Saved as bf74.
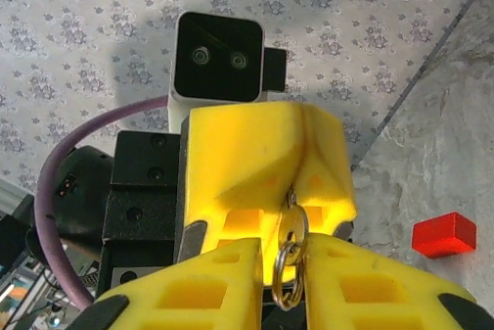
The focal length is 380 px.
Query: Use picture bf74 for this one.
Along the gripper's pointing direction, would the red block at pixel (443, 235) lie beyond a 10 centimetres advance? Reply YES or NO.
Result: YES
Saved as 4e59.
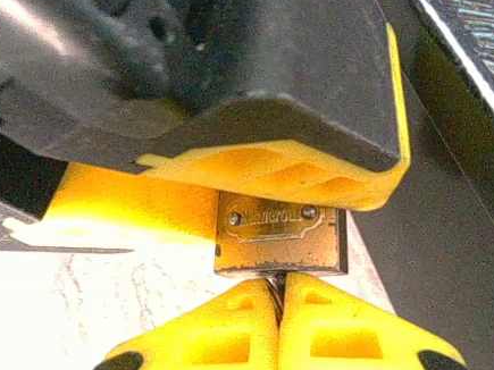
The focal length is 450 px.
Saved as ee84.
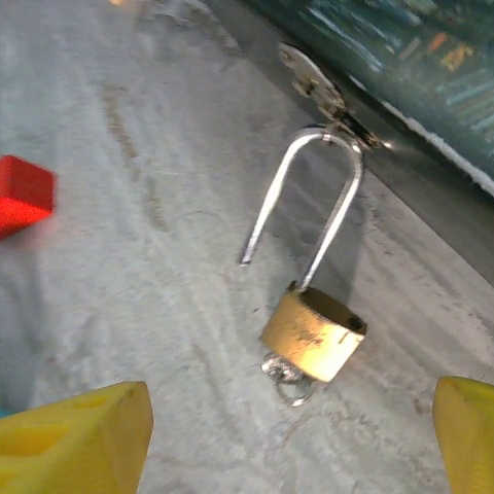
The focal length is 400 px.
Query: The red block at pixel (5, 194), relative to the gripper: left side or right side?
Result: Should be left.
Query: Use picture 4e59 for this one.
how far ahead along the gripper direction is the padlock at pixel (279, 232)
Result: 0.7 centimetres along the approach axis.
